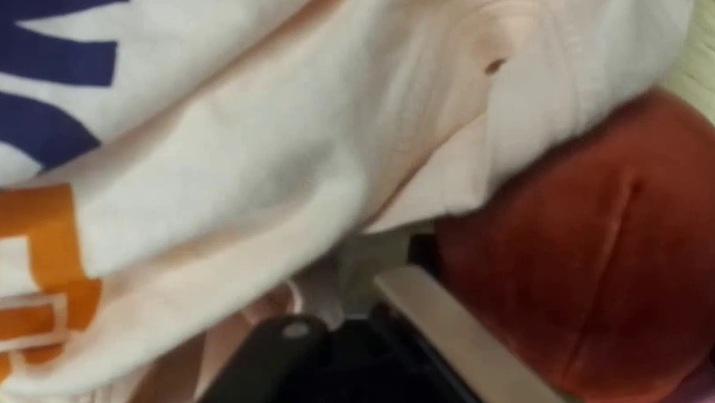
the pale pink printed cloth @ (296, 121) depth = 5.2in
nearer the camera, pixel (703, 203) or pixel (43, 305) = Pixel (703, 203)
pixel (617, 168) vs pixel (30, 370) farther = Pixel (30, 370)
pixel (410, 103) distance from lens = 5.6in
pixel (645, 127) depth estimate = 5.0in
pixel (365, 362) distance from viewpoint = 4.5in
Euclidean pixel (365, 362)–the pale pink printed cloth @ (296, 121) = 1.9in
